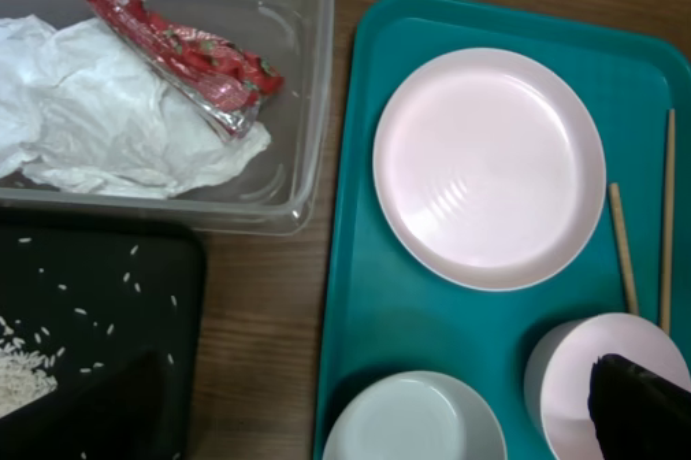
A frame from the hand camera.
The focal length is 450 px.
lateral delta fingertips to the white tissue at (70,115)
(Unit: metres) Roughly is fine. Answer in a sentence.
For the fingers to line up with the white tissue at (70,115), the hand should shift 0.20 m to the left.
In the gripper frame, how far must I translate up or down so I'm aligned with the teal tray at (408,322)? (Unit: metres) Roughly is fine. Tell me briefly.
Move 0.15 m down.
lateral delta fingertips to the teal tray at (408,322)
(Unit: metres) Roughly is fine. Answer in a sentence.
For the fingers to line up with the teal tray at (408,322), the hand should shift 0.02 m to the right.
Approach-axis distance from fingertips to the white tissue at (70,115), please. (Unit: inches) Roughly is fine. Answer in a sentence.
In the pointing direction, the distance still to close between the jaws and the white tissue at (70,115) is 8 in.
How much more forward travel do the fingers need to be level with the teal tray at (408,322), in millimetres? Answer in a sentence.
For the fingertips to be even with the teal tray at (408,322), the arm must advance 194 mm.
